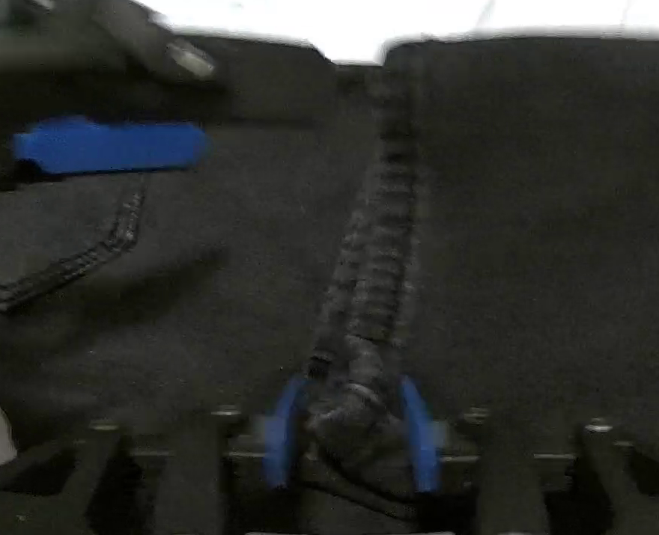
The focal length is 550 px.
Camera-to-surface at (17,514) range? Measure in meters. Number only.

0.06

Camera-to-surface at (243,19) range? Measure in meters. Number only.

0.36

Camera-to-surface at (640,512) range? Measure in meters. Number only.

0.06

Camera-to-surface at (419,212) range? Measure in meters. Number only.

0.18

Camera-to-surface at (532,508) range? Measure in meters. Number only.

0.07

